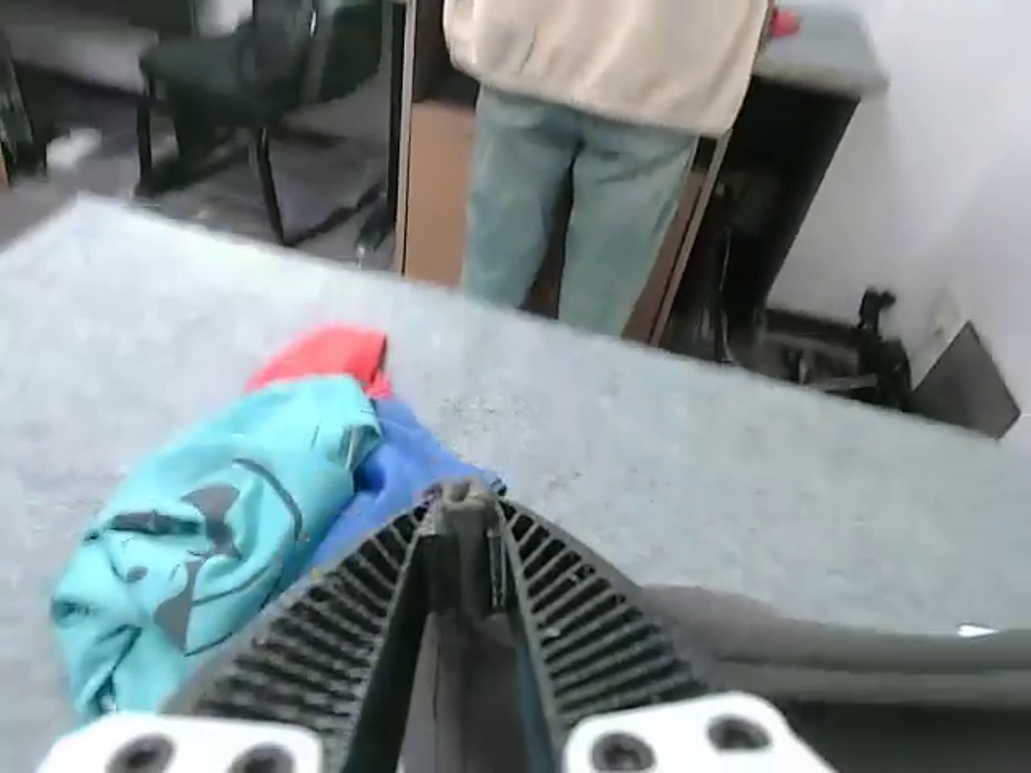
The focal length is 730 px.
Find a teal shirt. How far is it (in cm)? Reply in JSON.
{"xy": [216, 522], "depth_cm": 33.3}
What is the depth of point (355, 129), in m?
2.602
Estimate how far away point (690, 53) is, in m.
0.881
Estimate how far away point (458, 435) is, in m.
0.497
